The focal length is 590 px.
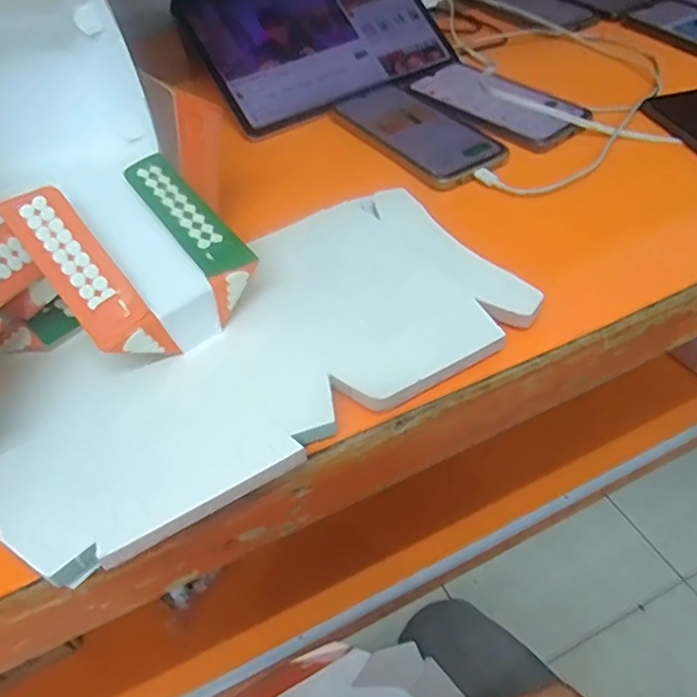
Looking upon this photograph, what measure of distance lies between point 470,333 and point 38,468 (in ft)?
0.822

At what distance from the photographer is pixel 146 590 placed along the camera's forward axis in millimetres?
329

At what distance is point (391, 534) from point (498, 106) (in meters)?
0.739

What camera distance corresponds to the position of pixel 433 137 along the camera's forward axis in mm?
524

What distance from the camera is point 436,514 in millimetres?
1050

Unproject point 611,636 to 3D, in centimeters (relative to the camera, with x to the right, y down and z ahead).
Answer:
(44.5, 48.8, 98.6)

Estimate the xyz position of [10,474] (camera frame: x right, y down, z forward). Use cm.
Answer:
(-17.4, 6.5, 30.7)

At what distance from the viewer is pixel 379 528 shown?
1.031 metres

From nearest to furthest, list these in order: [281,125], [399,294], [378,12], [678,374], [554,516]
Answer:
[399,294] → [281,125] → [378,12] → [554,516] → [678,374]

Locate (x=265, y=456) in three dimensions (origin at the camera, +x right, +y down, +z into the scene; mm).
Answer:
(-43, 56, 306)

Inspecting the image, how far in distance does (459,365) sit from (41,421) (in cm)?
24.0

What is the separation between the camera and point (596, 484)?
1.012m

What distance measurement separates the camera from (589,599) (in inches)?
40.87

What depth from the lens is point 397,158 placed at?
0.510 metres

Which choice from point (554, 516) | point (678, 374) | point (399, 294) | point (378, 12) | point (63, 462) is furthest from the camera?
point (678, 374)

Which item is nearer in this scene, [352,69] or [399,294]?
[399,294]

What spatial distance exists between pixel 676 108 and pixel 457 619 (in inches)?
20.12

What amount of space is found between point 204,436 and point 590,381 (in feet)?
0.870

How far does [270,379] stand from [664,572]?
1018 millimetres

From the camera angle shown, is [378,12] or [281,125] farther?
[378,12]

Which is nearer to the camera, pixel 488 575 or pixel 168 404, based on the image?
pixel 168 404

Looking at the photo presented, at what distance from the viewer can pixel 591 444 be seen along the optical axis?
1.118m

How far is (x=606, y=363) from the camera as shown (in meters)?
0.405
